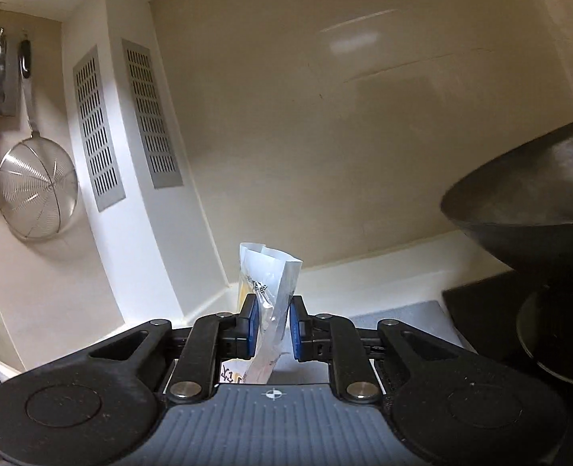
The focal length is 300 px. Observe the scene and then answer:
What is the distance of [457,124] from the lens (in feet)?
1.32

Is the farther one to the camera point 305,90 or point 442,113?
point 305,90

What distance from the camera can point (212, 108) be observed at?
0.51 m

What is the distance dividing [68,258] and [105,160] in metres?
0.18

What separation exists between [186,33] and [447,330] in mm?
665

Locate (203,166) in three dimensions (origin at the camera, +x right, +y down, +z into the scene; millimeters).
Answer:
(-155, -125, 536)

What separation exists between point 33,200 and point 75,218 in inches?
4.05

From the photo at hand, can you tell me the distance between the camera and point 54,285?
0.36 metres

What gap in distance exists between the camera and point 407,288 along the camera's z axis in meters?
0.43

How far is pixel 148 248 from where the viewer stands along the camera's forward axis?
17.00 inches

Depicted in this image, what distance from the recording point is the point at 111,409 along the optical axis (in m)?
0.04

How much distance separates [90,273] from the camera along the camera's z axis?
436 millimetres

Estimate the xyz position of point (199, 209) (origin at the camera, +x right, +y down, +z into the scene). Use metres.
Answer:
(-0.164, -0.044, 0.547)

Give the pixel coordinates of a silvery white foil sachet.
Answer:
[268,285]

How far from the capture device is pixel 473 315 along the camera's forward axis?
0.880 feet

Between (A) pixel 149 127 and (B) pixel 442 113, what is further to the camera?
(A) pixel 149 127

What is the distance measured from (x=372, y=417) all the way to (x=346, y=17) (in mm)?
556

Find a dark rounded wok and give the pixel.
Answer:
(519, 212)
